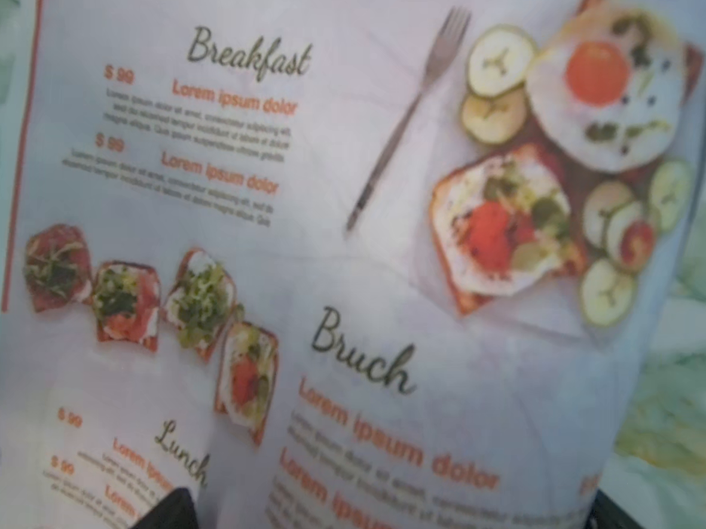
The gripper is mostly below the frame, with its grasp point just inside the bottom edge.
> Forward gap along the approach axis between gripper tips and the menu seen at (x=357, y=177)?
2.9 centimeters
> How far is the menu seen at (x=357, y=177) displaced sideways from the gripper fingers?
left by 0.4 centimeters
> From the hand camera, give the menu seen at (x=357, y=177)'s vertical offset from the gripper centerline.
up by 6.7 centimeters
